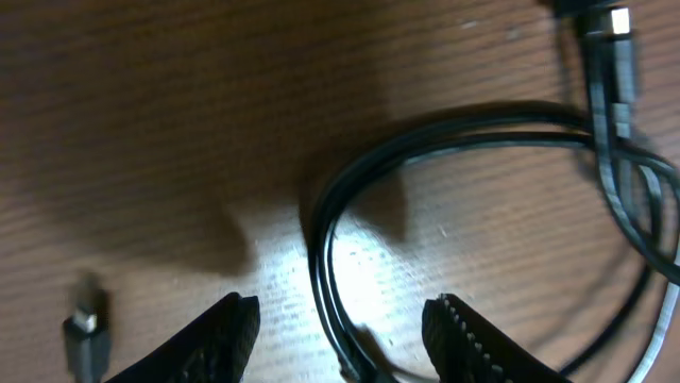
1. which is deeper the surface at 582,229 or the surface at 545,54
(A) the surface at 545,54
(B) the surface at 582,229
B
2. Which has the larger distance to the camera, the surface at 506,344 or the surface at 268,157?
(A) the surface at 268,157
(B) the surface at 506,344
A
3. distance the surface at 582,229 and the surface at 268,157
(A) 46 millimetres
(B) 71 millimetres
(C) 30 millimetres
(D) 111 millimetres
D
